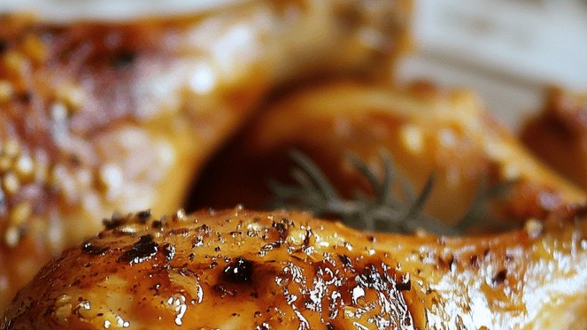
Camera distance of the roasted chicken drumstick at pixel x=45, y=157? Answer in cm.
30.2 centimeters
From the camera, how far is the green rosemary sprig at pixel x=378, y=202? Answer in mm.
296 millimeters
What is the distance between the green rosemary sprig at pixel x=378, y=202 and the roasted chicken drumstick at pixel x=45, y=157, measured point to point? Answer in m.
0.057 meters
